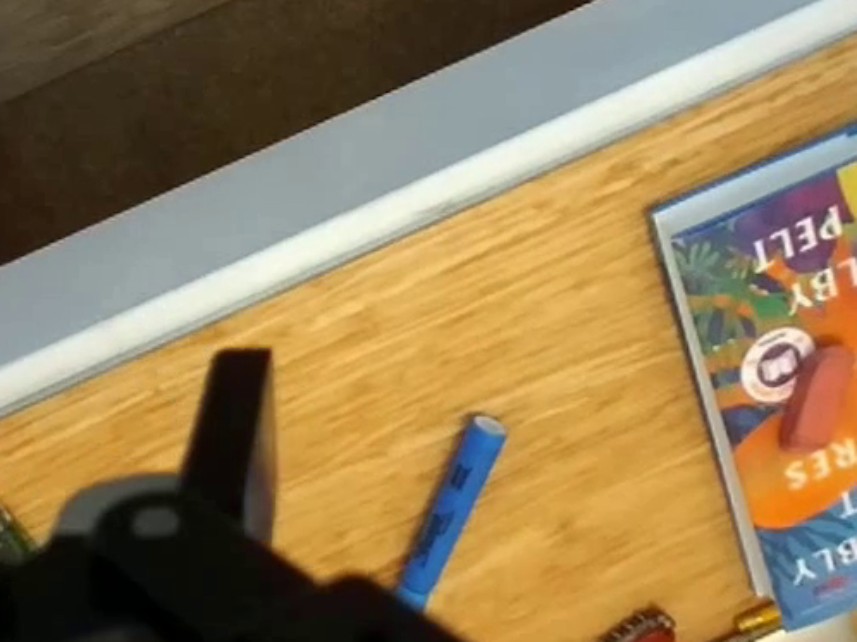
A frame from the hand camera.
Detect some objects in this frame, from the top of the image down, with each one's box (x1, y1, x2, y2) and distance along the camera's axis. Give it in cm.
- pink eraser: [780, 344, 855, 449], 57.9 cm
- blue marker: [396, 413, 506, 609], 58.8 cm

